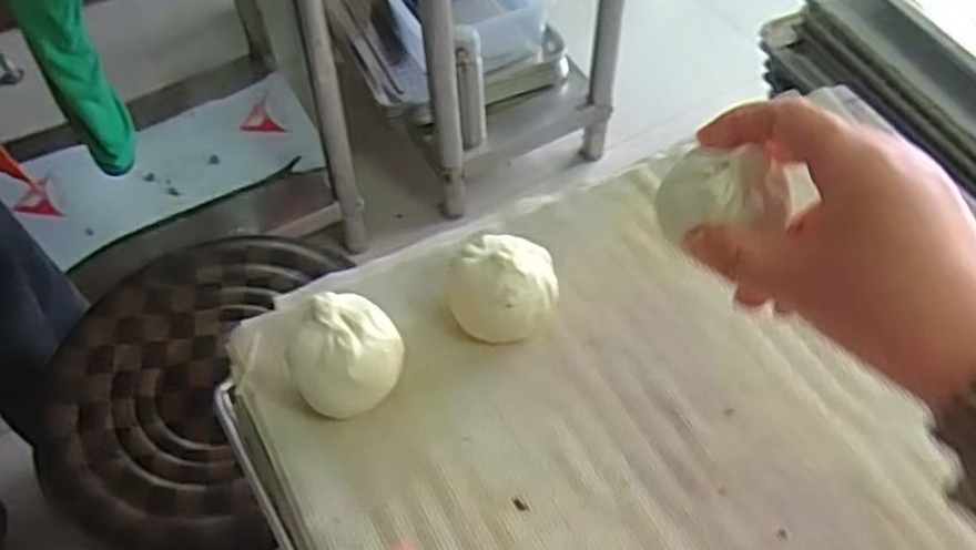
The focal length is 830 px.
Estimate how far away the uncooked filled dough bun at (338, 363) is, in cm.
38.5
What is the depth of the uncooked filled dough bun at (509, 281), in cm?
40.7
